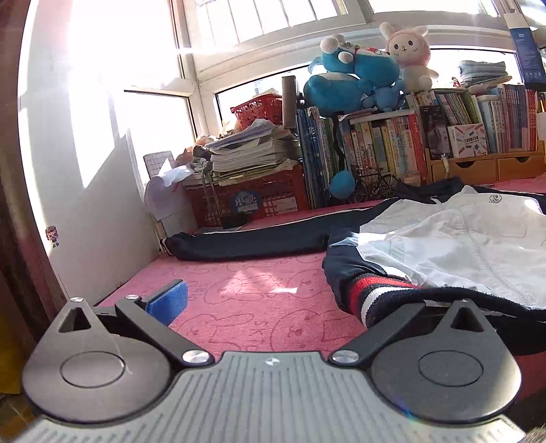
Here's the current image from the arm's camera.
The camera is separated from the jacket at pixel (471, 239) by 11.3 inches.
From the lens, the bed at pixel (253, 307) is about 12.9 inches away.
The picture puts the crate at pixel (259, 201) at a depth of 30.0 inches.
Point (476, 186) lies at roughly 19.0 inches from the camera.
Point (354, 156) sits 27.5 inches from the camera.
For point (251, 322) versus point (377, 148), the deeper object is point (377, 148).
Point (129, 293) sits 17.5 inches from the camera.
Measured from the camera, point (306, 200) is 28.4 inches away.
